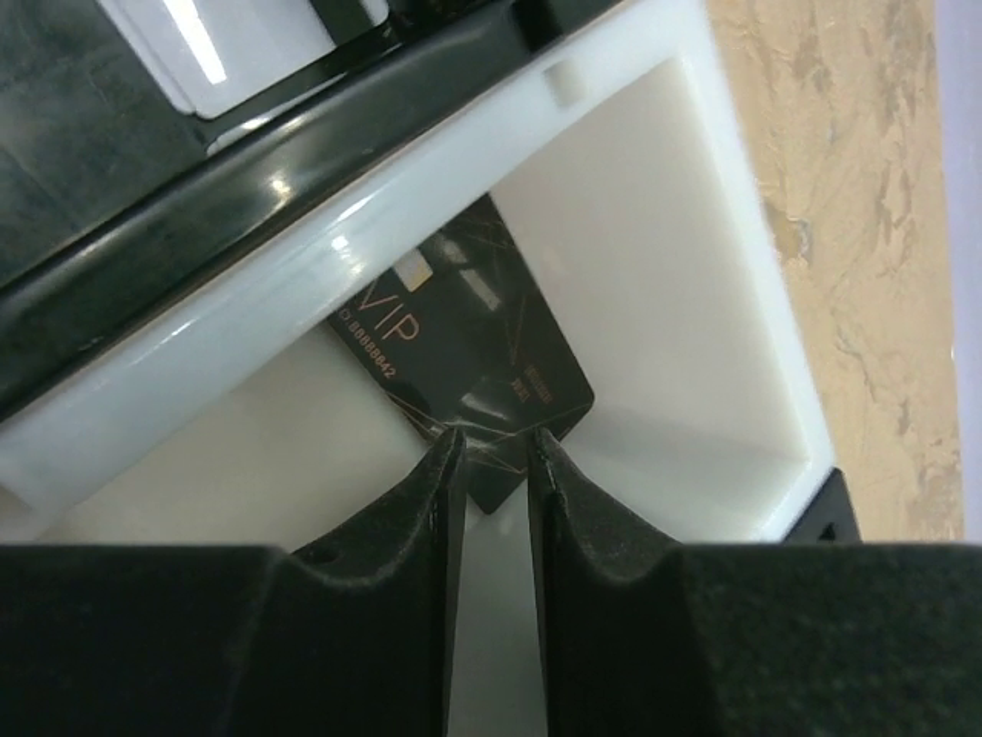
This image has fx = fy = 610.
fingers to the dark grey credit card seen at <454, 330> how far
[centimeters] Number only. 3.8
